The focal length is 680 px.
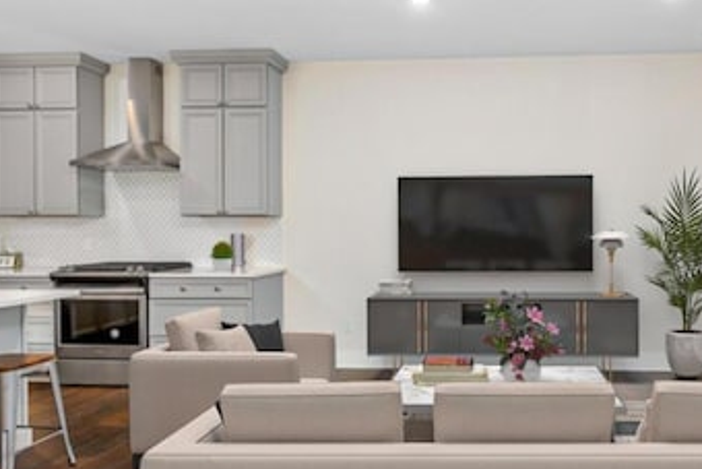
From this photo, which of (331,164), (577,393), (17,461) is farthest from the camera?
(331,164)

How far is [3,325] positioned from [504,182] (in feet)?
11.9

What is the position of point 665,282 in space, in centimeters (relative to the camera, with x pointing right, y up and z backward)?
(262, -40, -530)

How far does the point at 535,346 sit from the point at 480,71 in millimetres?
3141

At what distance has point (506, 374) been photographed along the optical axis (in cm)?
351

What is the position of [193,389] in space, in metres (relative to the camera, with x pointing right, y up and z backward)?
(-0.76, -0.77, -3.54)

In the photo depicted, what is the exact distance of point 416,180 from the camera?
579 centimetres

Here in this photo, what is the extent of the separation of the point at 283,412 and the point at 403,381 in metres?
1.81

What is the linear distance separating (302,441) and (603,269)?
4.16 metres

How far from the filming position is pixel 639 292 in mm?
5468

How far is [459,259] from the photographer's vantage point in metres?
5.69

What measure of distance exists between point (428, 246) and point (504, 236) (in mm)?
657

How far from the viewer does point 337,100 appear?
20.0 feet

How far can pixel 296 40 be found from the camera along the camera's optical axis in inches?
216

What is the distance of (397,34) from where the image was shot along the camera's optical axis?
5.18m

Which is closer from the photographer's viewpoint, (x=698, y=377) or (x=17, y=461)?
(x=17, y=461)

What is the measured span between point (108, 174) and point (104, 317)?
1.48 m

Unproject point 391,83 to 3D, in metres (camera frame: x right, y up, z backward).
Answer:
(0.37, 1.32, -5.98)

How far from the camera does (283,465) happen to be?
1.92 meters

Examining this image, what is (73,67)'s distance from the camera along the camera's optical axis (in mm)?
6227

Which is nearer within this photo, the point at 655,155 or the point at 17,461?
the point at 17,461

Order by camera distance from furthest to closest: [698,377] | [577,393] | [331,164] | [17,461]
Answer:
[331,164] → [698,377] → [17,461] → [577,393]

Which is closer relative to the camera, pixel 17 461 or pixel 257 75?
pixel 17 461
